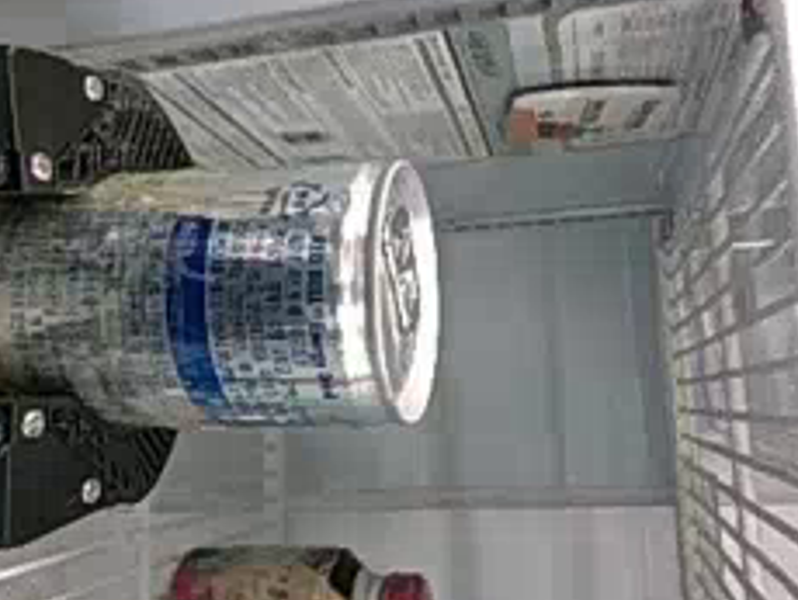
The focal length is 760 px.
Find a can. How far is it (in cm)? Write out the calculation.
Pixel: (189, 296)
Opposite edges: (117, 178), (117, 417)
Span in pixels = 417 − 178 = 239 px
True span ≈ 4.7 cm
Depth = focal length × true span ÷ span in pixels = 760 × 4.7 ÷ 239 = 14.9 cm
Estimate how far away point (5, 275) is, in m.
0.143
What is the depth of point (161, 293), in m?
0.138
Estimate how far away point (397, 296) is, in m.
0.147
